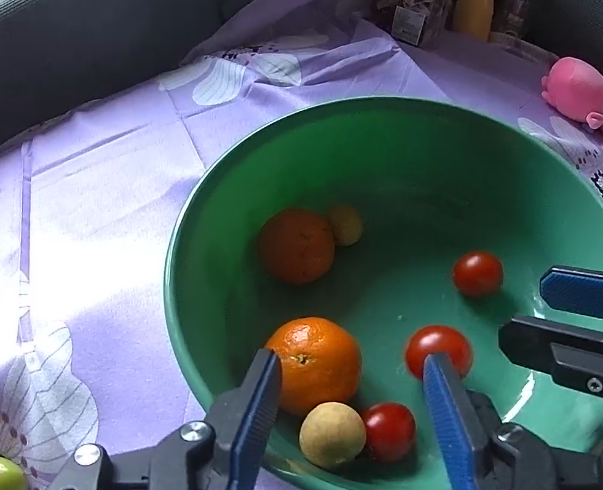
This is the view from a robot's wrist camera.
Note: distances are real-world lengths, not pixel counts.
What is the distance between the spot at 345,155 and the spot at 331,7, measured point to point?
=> around 370 mm
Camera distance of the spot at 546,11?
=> around 450 mm
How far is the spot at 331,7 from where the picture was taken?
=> around 454 mm
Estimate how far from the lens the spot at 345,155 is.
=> around 215 mm
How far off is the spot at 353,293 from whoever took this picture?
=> around 208 mm
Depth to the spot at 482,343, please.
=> around 183 mm
